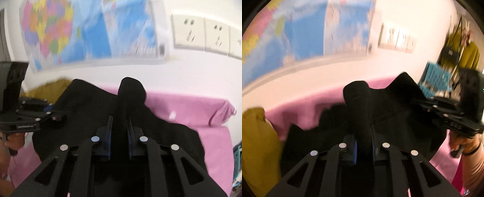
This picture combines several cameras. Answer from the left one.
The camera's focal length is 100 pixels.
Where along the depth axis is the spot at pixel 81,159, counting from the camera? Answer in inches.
2 in.
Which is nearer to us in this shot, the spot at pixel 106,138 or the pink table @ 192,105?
The spot at pixel 106,138.
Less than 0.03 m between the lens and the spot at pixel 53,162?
No.
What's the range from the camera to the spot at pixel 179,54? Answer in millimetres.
223 mm.
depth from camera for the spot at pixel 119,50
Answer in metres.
0.28 m.
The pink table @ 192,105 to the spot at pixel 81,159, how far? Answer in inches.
13 in.
